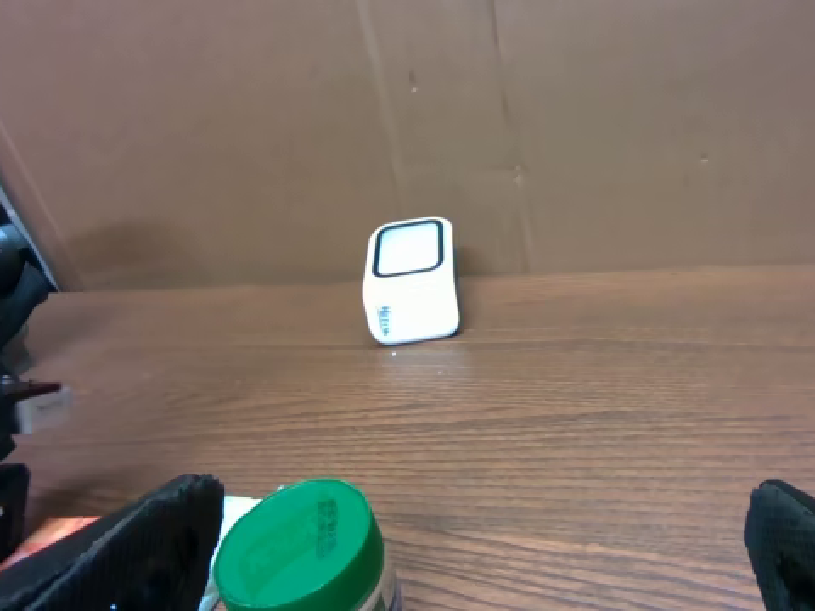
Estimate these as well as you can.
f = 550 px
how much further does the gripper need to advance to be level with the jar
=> 0.084 m
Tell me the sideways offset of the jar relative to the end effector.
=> left: 0.075 m
